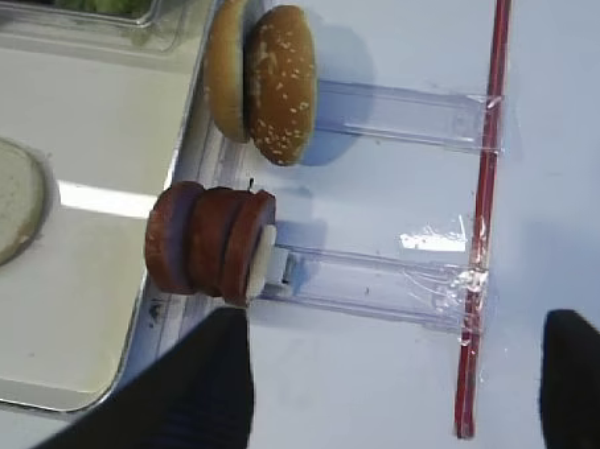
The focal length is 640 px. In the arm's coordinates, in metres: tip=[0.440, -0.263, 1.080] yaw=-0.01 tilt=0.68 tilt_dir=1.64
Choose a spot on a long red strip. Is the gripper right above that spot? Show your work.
Long red strip: at (468, 359)
Spot straight below the gripper: (421, 373)
Error right in the image ≈ 0.028 m
Error up in the image ≈ 0.007 m
Image right, in the arm's axes = (cos(yaw), sin(yaw)) = (cos(-0.01), sin(-0.01)) = (1.000, -0.010)
Image up, in the arm's axes = (-sin(yaw), cos(yaw)) = (0.010, 1.000)
Move = error right × image right + error up × image up = 0.028 × (1.000, -0.010) + 0.007 × (0.010, 1.000) = (0.028, 0.007) m
Goal = tip + move = (0.440, -0.263) + (0.028, 0.007) = (0.468, -0.256) m
Distance to move = √(0.028² + 0.007²) = 0.029 m
Lined up (within 0.02 m)? 0.029 ≥ 0.02, so no
